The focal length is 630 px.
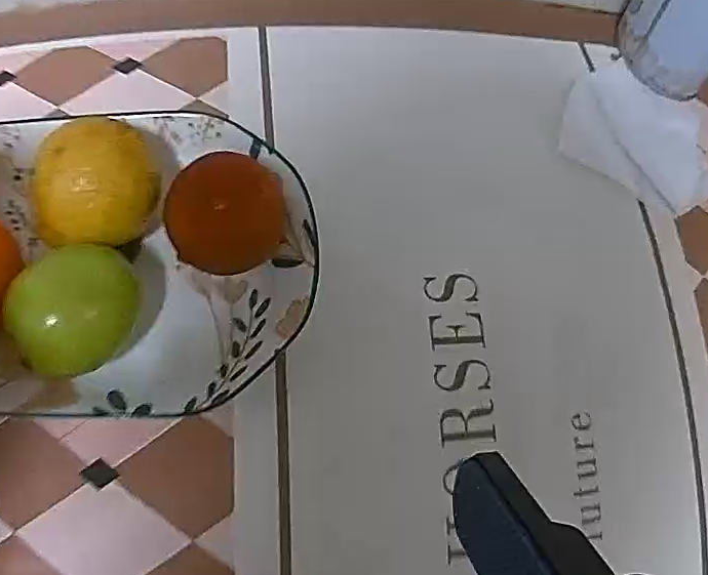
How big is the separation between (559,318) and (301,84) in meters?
0.20

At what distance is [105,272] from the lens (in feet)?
0.80

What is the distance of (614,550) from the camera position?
0.934 feet

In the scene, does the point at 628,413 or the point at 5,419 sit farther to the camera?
the point at 628,413

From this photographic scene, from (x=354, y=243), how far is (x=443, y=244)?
0.05 m

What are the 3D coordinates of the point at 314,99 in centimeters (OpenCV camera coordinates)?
(-2.1, -11.0, 36.2)

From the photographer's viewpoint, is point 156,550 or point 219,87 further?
point 219,87

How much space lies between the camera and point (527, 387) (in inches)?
12.25

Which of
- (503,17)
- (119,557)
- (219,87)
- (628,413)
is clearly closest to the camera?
(119,557)

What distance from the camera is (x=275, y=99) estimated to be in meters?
0.36

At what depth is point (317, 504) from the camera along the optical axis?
10.82 inches

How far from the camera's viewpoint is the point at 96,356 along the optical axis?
0.24m

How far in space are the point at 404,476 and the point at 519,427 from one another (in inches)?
2.49

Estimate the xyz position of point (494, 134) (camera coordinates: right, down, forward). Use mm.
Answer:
(87, -90, 369)

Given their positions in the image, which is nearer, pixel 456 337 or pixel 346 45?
pixel 456 337

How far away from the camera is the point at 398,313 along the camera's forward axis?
1.038 ft

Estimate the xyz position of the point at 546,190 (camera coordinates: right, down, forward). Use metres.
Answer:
(0.115, -0.056, 0.360)

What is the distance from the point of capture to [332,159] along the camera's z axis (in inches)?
13.63

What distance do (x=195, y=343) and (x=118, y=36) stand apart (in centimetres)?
21.8

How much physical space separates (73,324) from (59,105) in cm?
17.4

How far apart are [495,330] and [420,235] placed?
0.06 m

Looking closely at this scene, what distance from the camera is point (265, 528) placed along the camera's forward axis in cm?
26.7

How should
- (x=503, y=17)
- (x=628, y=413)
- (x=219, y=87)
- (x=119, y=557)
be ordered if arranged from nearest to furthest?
(x=119, y=557) < (x=628, y=413) < (x=219, y=87) < (x=503, y=17)
